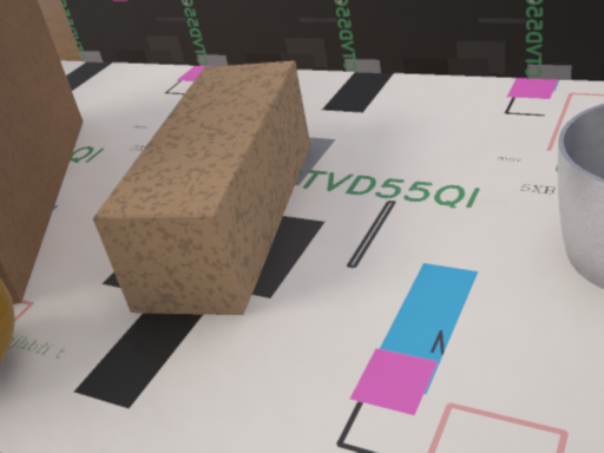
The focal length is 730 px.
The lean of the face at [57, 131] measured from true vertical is 0 deg.
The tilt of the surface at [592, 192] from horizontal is 90 deg.
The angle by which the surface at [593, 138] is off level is 88 deg.
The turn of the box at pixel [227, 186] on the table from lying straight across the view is 78 deg.
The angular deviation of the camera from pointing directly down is 55 deg.
